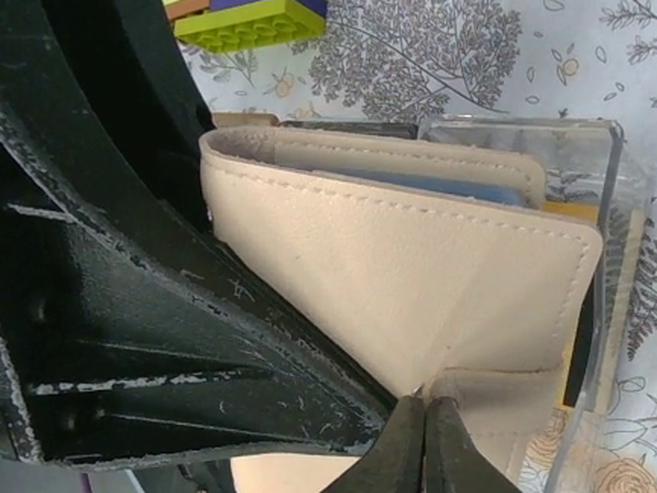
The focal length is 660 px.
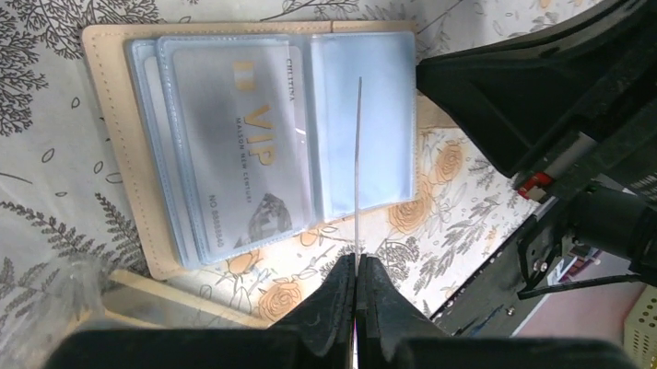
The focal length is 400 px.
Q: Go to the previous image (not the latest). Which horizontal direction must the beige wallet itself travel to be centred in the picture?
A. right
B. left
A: B
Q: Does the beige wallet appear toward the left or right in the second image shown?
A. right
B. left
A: B
